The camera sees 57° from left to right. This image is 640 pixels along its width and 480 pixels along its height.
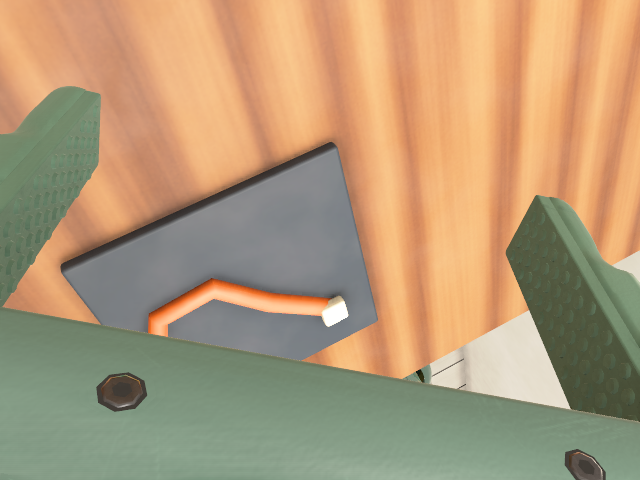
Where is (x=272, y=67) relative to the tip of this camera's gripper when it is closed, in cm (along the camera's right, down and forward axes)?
(-2.2, -6.4, 12.0)

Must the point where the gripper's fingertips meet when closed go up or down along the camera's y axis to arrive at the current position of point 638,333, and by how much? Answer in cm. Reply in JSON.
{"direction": "down", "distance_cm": 3.3}

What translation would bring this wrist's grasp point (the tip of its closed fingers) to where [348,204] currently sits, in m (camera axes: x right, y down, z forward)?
(0.016, -0.004, 0.179)

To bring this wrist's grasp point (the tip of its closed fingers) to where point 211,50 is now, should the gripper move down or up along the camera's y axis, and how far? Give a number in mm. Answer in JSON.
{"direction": "up", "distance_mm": 67}

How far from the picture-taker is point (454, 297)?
441 mm

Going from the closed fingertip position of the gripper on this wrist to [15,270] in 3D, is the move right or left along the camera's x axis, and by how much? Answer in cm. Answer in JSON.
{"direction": "left", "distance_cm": 5.5}

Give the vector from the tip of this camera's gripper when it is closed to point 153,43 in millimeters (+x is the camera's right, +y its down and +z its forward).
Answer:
(-69, -66, 92)

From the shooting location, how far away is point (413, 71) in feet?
1.004

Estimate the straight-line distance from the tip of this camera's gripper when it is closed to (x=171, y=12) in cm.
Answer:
13.1

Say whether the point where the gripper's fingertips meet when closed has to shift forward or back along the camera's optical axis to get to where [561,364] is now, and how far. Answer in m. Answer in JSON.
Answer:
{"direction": "back", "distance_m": 0.025}

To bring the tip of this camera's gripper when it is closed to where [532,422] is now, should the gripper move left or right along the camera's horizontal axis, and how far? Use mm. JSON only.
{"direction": "right", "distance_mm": 25}

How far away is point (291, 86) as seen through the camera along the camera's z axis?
0.282m

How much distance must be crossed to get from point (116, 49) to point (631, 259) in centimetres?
104.2

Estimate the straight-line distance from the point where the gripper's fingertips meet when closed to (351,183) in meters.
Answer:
0.183

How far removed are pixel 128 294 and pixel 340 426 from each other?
0.861 feet

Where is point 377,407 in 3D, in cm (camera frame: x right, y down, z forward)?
(0.6, 1.8, 6.5)

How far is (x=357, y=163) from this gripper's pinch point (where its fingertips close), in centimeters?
17.8

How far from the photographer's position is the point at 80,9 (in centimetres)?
22.5

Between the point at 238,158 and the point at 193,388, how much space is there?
24.0 cm

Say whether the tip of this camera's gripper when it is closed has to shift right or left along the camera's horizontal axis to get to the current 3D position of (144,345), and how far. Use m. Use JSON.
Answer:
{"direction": "left", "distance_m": 0.019}
